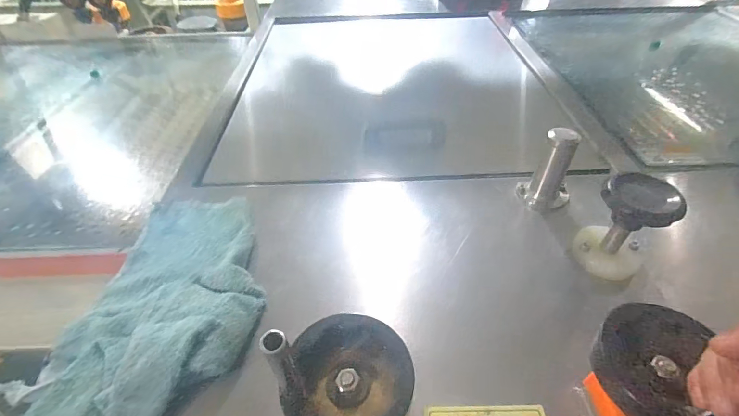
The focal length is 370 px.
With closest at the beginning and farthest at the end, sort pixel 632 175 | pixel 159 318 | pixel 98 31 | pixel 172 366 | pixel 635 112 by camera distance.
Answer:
1. pixel 172 366
2. pixel 159 318
3. pixel 632 175
4. pixel 635 112
5. pixel 98 31

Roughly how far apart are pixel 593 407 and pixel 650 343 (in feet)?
0.276

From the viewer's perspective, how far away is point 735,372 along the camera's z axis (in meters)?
0.209

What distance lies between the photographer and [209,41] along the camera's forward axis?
123.7 cm

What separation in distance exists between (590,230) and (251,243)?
0.429m

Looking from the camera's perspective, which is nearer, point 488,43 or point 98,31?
point 488,43

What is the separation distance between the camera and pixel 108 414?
32.0 cm

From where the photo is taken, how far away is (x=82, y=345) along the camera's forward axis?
0.363 m

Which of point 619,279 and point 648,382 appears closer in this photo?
point 648,382

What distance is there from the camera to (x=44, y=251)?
0.555m

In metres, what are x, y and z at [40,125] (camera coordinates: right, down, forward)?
(-0.805, -0.202, 0.899)

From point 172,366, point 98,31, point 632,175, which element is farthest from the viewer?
point 98,31

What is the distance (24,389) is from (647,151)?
2.921ft

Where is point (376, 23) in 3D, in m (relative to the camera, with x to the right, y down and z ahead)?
(0.024, -0.601, 1.201)

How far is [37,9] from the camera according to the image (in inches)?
48.67

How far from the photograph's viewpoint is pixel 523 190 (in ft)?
1.795

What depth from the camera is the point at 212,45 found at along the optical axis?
1245 millimetres

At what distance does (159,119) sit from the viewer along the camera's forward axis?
3.562ft

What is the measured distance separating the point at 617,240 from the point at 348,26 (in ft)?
3.443

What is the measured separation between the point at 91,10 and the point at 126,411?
4.414 feet

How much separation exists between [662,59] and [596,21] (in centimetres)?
27.3

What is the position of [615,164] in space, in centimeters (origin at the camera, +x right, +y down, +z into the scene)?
(40.1, -7.0, 59.9)

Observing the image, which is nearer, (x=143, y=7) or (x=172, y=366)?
(x=172, y=366)
